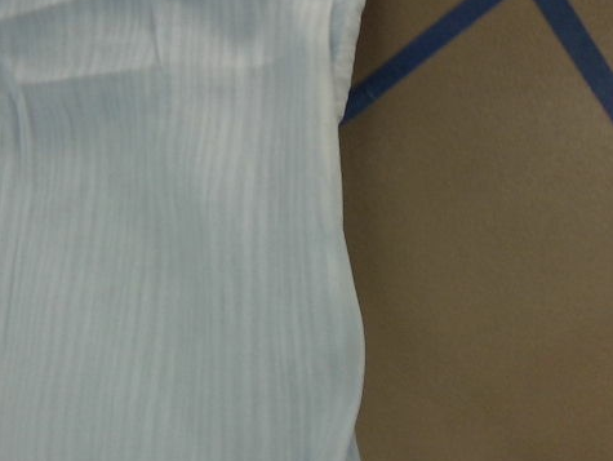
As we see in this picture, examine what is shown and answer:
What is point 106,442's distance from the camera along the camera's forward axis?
0.729 feet

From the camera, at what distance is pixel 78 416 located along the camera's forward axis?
0.759 ft

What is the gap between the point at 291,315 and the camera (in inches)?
8.16

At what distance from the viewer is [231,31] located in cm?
22.6

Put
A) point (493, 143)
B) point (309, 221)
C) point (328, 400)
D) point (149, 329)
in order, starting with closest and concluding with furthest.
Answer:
point (328, 400) → point (309, 221) → point (149, 329) → point (493, 143)

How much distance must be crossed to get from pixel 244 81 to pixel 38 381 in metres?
0.149

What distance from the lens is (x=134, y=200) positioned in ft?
0.789

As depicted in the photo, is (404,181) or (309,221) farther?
(404,181)

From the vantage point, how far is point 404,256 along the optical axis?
27.7 cm

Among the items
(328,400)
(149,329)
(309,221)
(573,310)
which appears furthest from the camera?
(573,310)

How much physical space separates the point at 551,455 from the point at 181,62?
10.54 inches

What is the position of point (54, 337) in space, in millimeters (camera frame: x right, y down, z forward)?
(-105, 45, 243)

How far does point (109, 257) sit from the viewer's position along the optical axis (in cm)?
24.3

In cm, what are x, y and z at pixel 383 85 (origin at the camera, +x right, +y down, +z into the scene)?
(3.2, -5.9, 24.7)

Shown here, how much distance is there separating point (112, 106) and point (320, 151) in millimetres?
91

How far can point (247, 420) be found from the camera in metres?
0.200

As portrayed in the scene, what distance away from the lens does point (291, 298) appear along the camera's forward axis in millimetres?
209

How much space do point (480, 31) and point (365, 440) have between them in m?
0.208

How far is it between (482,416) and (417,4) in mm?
202

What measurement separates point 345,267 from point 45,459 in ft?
0.466

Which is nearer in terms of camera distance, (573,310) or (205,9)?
(205,9)

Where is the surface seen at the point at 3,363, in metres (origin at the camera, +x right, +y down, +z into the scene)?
(-0.130, 0.057, 0.249)

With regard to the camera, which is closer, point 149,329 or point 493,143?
point 149,329
